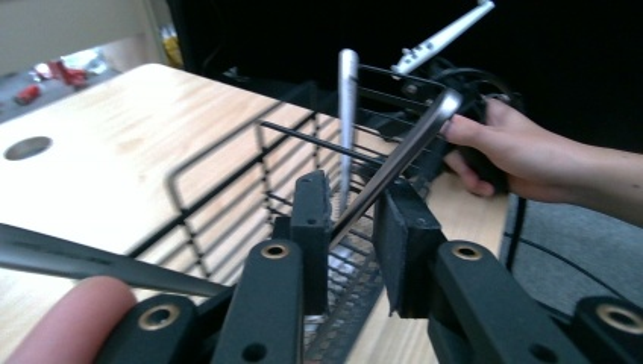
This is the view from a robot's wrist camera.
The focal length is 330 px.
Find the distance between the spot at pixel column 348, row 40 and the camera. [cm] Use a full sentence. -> From the viewpoint of this photo, the spot at pixel column 348, row 40 is 113.8 cm away.
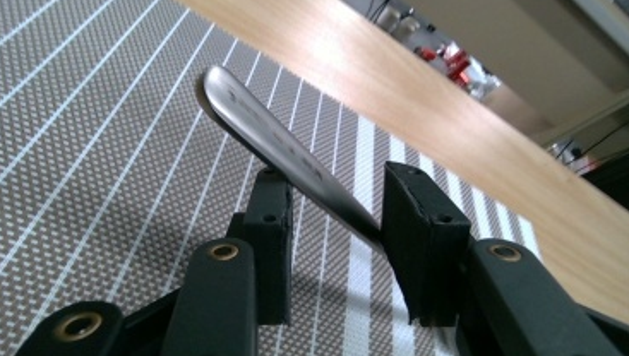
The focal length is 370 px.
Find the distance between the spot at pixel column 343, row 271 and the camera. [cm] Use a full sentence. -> From the viewpoint of this photo, the spot at pixel column 343, row 271 is 14.9 cm away.
